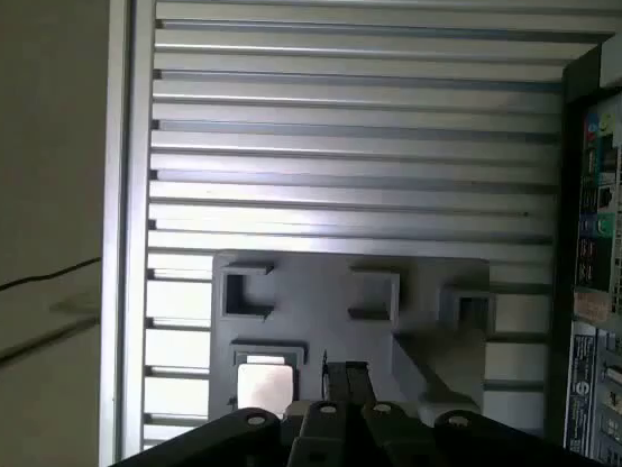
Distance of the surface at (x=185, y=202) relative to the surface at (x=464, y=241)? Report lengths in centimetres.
About 22.4 centimetres, straight-line.

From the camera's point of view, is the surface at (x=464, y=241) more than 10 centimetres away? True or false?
True

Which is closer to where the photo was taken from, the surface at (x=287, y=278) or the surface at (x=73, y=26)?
The surface at (x=287, y=278), it seems.

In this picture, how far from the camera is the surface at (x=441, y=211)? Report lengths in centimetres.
Somewhere near 35.2 centimetres.

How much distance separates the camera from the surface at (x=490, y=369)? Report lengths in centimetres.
I'd estimate 35.1 centimetres.

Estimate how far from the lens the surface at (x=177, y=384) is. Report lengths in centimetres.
About 35.6 centimetres.

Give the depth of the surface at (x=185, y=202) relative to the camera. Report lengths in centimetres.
It's 35.5 centimetres away.

